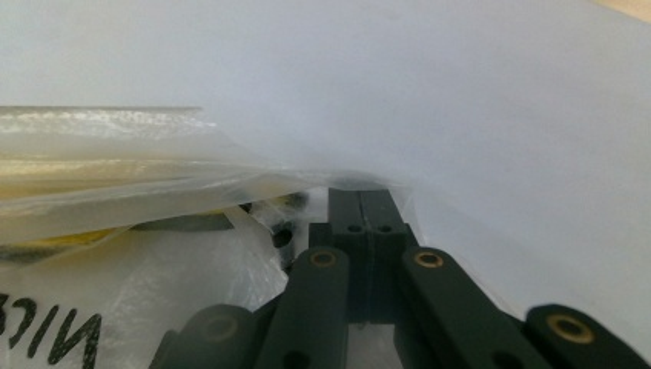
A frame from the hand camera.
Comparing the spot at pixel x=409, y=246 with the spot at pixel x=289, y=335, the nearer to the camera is the spot at pixel x=289, y=335.
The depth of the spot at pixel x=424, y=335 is 62 millimeters.
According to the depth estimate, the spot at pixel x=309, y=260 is 72 millimeters from the camera.
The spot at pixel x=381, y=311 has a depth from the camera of 80 millimeters.
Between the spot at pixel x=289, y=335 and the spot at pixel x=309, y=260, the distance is 22 millimeters.
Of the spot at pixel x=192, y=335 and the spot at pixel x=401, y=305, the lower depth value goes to the spot at pixel x=192, y=335.
